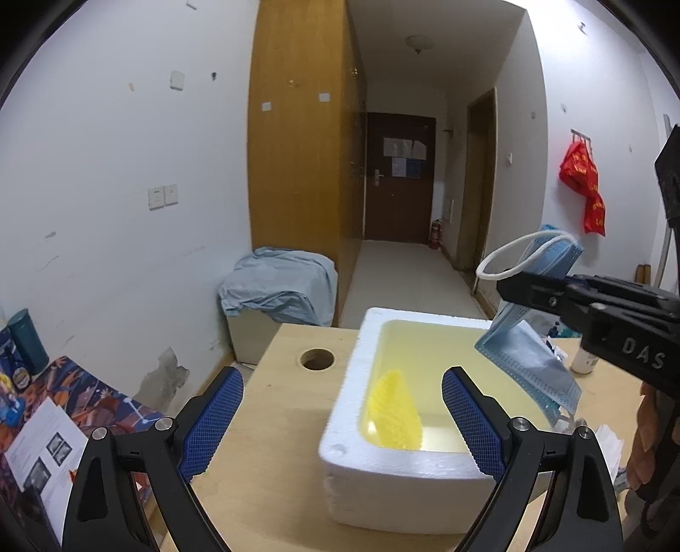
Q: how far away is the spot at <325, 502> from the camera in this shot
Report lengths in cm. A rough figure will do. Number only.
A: 22
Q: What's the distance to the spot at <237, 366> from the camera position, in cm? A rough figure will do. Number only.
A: 144
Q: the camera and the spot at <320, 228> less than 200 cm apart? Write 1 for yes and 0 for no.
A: 1
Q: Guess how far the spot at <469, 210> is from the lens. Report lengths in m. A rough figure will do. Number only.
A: 2.61
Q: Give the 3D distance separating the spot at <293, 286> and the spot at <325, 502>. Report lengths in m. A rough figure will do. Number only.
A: 1.11
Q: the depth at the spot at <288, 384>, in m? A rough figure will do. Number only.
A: 0.39
